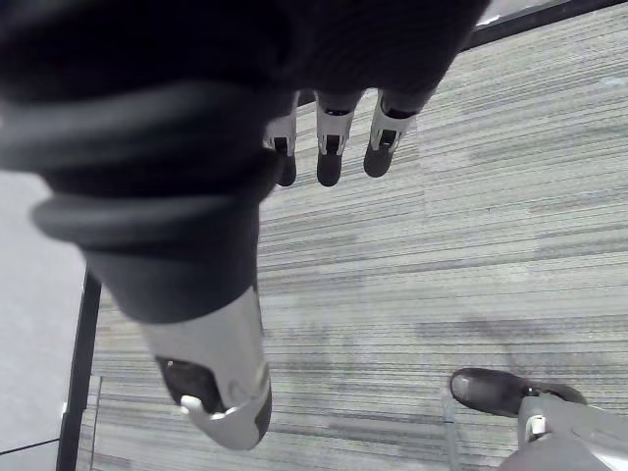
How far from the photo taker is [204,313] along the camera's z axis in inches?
2.45

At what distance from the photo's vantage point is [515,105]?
61.2cm

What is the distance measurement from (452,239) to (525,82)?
14.40 inches

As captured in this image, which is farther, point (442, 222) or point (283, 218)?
point (283, 218)

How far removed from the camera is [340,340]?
65.2 centimetres

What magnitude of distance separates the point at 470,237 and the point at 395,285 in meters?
0.174

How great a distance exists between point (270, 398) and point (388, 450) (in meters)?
0.593

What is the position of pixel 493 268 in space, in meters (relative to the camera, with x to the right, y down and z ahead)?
(0.356, 0.043, 0.563)

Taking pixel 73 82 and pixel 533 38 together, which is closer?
pixel 73 82

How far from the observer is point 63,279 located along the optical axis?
34.67 inches

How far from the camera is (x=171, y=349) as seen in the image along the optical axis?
0.064m

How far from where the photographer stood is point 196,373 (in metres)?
0.067

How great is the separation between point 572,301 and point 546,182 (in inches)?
8.84

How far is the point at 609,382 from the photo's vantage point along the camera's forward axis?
1.523 feet

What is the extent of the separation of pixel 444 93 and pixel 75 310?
46.61 inches

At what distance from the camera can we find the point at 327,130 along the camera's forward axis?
0.145m

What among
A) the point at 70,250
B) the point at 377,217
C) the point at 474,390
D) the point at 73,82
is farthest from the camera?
the point at 70,250

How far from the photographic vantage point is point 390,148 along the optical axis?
0.466ft

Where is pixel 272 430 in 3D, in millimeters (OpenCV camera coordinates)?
(-77, 413, 661)

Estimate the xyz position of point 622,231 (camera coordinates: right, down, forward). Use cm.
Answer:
(53.8, -2.5, 49.3)

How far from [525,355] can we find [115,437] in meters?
1.077

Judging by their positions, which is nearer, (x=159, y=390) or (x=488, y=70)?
(x=488, y=70)

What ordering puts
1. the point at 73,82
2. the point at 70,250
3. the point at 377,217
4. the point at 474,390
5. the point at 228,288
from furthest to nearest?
1. the point at 70,250
2. the point at 377,217
3. the point at 474,390
4. the point at 228,288
5. the point at 73,82
